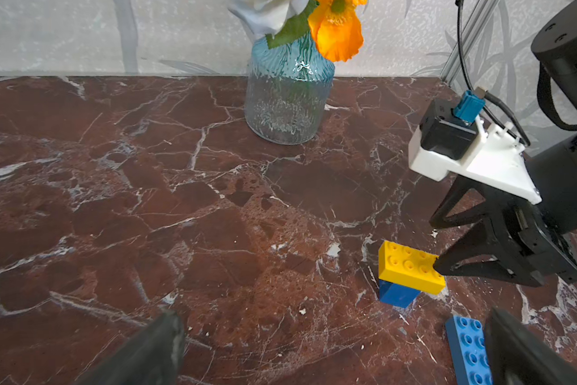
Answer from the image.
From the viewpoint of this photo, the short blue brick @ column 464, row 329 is 31.5 cm away.
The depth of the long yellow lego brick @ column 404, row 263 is 30.1 cm.
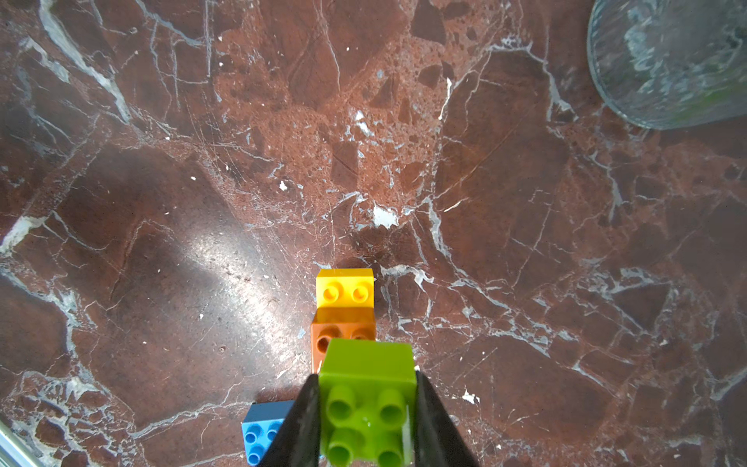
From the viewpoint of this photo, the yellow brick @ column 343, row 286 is 14.6 cm away.
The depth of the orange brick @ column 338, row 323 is 13.0 cm.
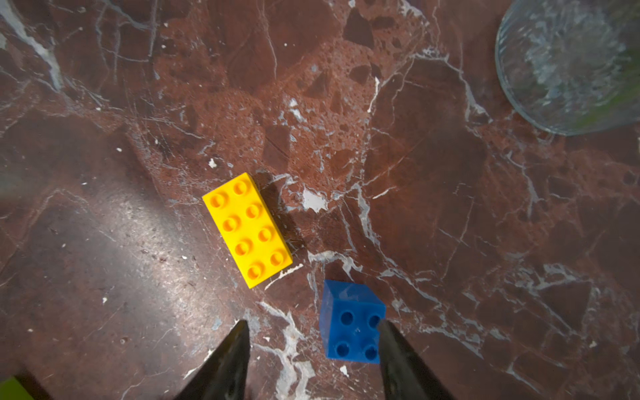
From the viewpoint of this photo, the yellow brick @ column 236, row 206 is 14.7 cm away.
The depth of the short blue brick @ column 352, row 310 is 12.9 cm.
